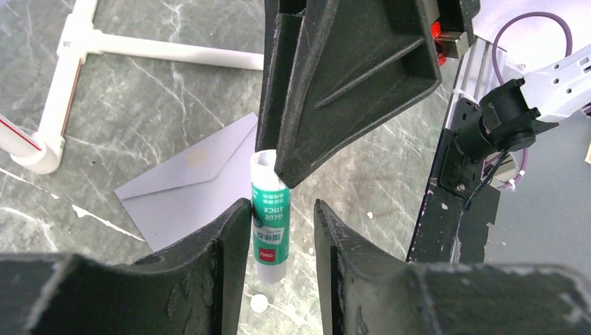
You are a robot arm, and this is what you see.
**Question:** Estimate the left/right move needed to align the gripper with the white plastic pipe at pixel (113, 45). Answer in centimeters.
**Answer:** 26.4cm left.

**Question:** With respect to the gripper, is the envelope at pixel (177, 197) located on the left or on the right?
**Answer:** Left.

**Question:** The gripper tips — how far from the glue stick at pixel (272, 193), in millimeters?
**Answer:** 14mm.

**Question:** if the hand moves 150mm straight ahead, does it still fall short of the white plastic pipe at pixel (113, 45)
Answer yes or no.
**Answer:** Yes.

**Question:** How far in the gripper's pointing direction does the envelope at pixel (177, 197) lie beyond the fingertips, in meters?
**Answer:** 0.141m.

